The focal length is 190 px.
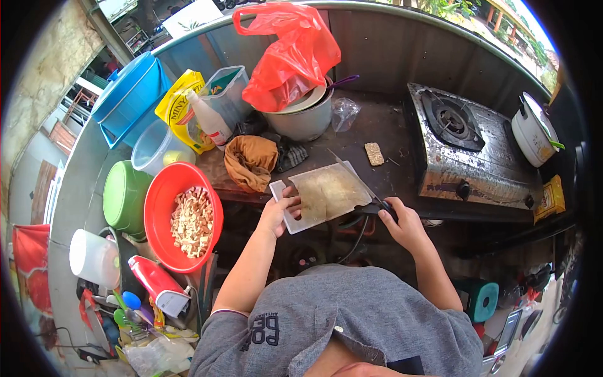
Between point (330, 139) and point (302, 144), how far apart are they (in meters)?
0.090

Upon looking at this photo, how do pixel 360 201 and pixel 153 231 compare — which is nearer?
pixel 360 201

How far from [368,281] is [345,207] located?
0.241m

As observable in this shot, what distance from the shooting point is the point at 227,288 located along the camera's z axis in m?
0.341

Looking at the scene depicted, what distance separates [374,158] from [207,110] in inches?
19.96

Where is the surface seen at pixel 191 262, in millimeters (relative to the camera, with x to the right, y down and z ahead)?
(-333, 227, 535)

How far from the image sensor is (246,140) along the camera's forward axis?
0.531 meters

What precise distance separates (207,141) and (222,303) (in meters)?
0.547

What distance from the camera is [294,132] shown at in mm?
554

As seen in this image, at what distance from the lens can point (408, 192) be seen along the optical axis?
0.479 metres

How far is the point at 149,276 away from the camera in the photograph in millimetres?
396

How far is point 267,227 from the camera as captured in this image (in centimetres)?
40.7

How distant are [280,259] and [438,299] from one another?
112.4cm

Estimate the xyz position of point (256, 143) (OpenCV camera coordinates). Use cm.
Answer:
(-10.4, -13.7, 52.5)

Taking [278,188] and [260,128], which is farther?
[260,128]

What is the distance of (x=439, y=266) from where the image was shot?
276mm

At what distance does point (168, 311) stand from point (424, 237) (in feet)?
2.111

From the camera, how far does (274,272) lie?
4.007 ft

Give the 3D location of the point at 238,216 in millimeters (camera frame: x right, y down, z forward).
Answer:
(-350, 148, 1173)

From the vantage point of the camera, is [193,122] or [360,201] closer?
[360,201]

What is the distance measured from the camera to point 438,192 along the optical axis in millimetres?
408
